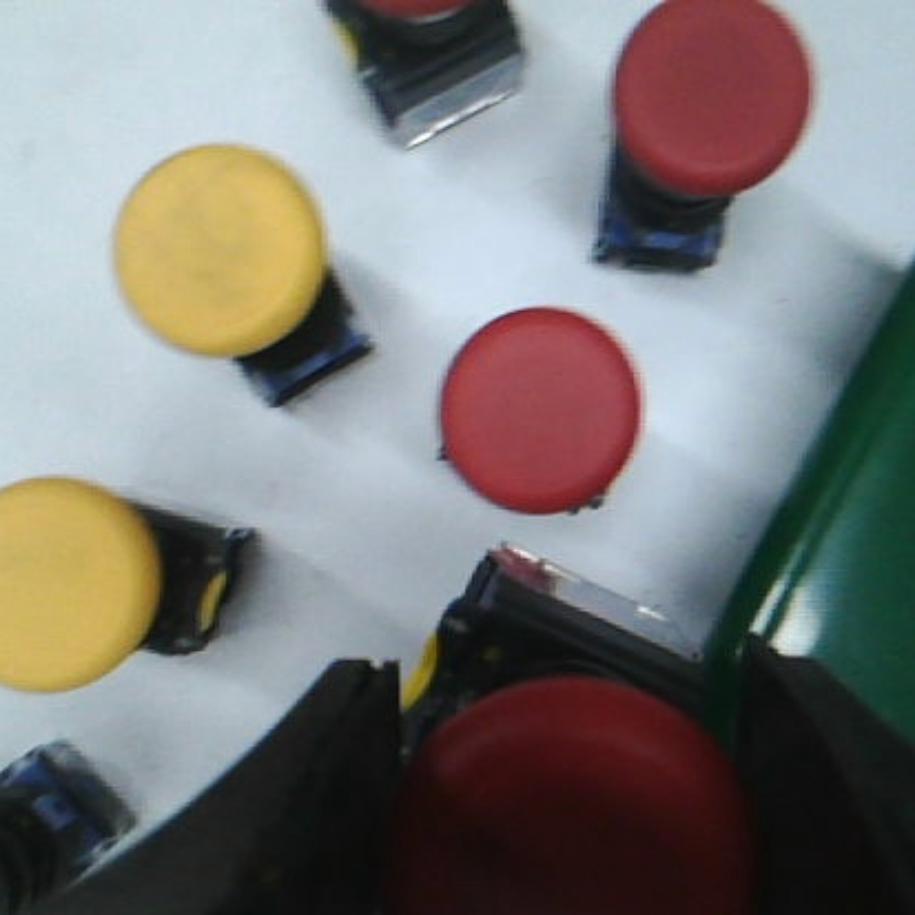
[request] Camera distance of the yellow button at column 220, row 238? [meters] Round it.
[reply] 0.20 meters
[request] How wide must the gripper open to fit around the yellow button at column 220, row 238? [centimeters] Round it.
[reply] 4 centimeters
